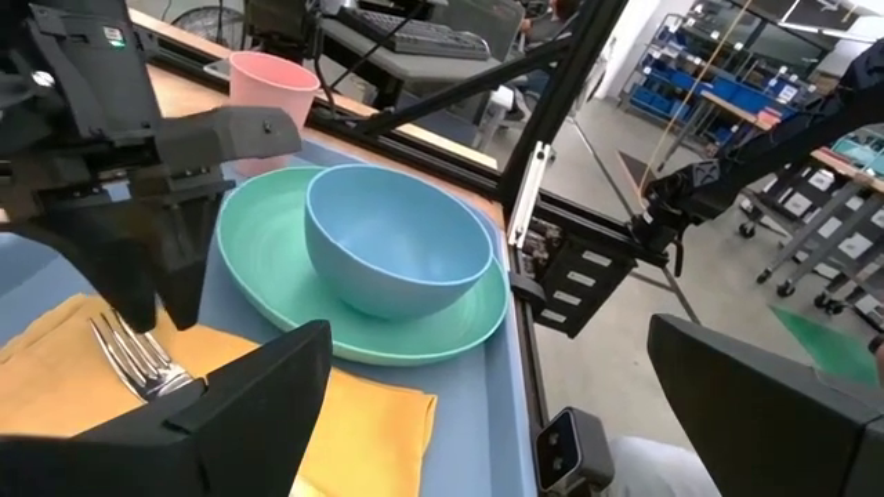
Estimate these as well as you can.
Prompt: To line the hand up with the fork, how far left or right, and how far up or down (millimeters)? Tell me briefly.
Response: Approximately 179 millimetres to the left and 94 millimetres down.

Prompt: To line the hand up with the napkin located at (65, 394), how far left or right, and how far up or down (millimeters)? Answer in a sentence.
Response: Go 204 millimetres to the left and 89 millimetres down.

